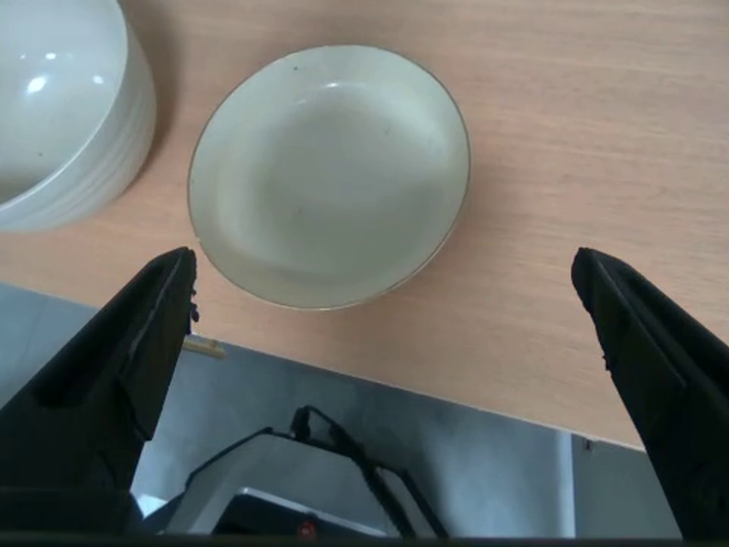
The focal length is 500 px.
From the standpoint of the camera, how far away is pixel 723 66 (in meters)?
0.252

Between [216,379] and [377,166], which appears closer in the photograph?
[377,166]

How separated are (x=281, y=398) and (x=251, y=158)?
80.8 centimetres

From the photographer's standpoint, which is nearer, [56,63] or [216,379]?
[56,63]

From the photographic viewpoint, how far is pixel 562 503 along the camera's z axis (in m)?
0.869

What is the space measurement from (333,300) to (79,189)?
13.9 cm

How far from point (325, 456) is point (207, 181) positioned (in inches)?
28.32

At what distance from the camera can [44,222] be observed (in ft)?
0.842

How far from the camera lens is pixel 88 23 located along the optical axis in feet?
0.930

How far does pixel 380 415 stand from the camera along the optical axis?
0.962 meters

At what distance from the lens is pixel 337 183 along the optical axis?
0.273 m

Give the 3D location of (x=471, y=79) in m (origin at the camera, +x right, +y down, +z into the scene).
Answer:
(0.060, -0.107, 0.276)

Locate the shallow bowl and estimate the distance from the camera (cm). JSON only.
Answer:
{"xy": [328, 173], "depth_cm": 27.5}

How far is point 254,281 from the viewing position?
25.6 centimetres

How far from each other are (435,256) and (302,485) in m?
0.718

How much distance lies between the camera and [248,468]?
0.902 meters

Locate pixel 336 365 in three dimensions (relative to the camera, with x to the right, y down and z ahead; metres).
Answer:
(-0.014, 0.047, 0.253)
